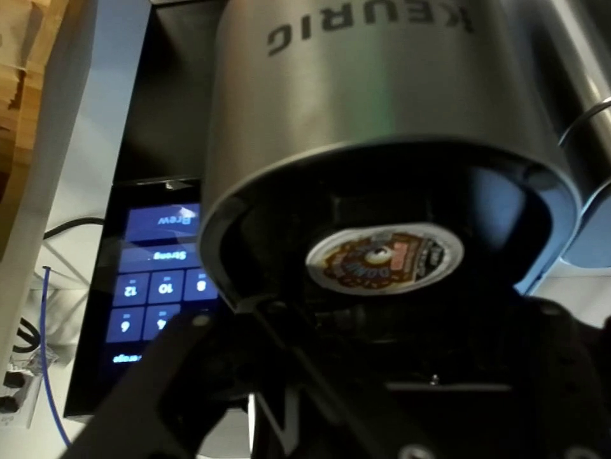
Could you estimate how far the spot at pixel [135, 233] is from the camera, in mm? 245 mm
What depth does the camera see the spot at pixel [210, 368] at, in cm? 11 cm
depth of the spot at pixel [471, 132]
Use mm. 107 mm
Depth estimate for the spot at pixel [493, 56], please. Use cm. 13 cm
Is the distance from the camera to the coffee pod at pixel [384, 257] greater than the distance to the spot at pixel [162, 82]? no
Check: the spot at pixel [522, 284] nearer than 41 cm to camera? yes
